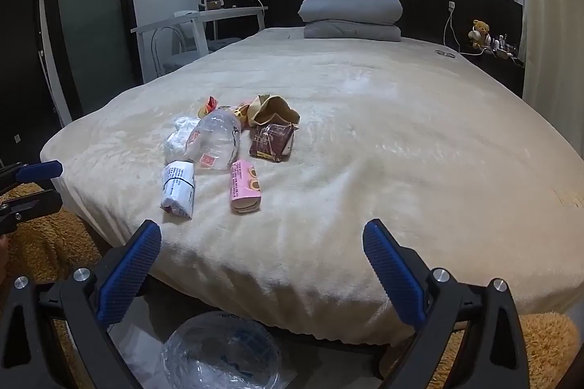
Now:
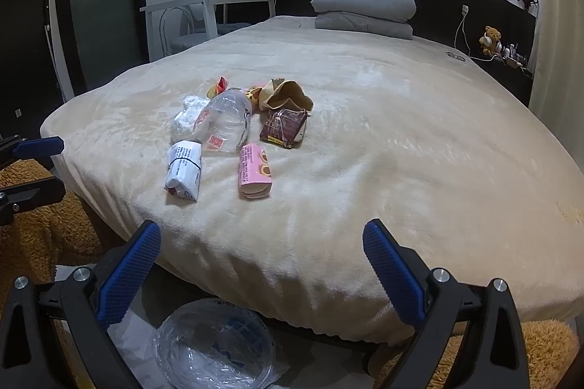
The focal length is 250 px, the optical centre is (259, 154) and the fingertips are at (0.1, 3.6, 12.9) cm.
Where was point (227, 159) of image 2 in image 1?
[219, 177]
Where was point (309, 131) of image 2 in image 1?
[296, 144]
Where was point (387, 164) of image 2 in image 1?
[374, 169]
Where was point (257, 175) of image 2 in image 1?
[246, 190]
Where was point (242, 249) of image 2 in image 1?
[236, 261]
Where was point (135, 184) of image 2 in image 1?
[133, 205]
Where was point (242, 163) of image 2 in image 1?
[232, 179]
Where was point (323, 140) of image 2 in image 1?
[310, 151]
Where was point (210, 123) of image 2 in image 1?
[201, 143]
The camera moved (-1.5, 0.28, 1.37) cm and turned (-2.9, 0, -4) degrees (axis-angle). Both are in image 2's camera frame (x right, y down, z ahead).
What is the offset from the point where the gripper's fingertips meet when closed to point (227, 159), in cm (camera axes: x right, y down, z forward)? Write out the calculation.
Match in image 1: (219, 177)
Lens distortion: small
Corrected for the turn = (219, 177) rotated by (2.9, 0, 4) degrees = (218, 161)
Shift in x = 218 - 227 = -9 px, too small to triangulate
Depth by eye ≈ 33.0 cm
Right of the camera = (x - centre x) * depth / focal length = (227 - 259) * 33.0 / 250 = -4.2 cm
Down from the camera = (y - centre y) * depth / focal length = (159 - 154) * 33.0 / 250 = 0.7 cm
Offset = (right, down, depth) - fingertips = (-4.2, 0.7, 33.0) - (0.1, 3.6, 12.9) = (-4.3, -2.9, 20.1) cm
Would the fingertips close on that exact spot? no
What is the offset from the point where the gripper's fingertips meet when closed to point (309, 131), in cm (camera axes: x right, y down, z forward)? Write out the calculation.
Match in image 1: (296, 144)
Lens distortion: small
Corrected for the turn = (296, 144) rotated by (2.9, 0, 4) degrees = (297, 134)
Shift in x = 297 - 309 = -12 px
Pixels from centre = 297 - 259 = 38 px
Depth = (focal length * move right - pixels from centre * move ahead) / shift = (250 * (-1.5) - 38 * 1.37) / (-12) = (-375 - 52.06) / (-12) = -427.06 / (-12) = 35.6 cm
Right of the camera ≈ 7.3 cm
Down from the camera ≈ -3.4 cm
Offset = (right, down, depth) - fingertips = (7.3, -3.4, 35.6) - (0.1, 3.6, 12.9) = (7.2, -7.0, 22.7) cm
Would the fingertips close on that exact spot? no
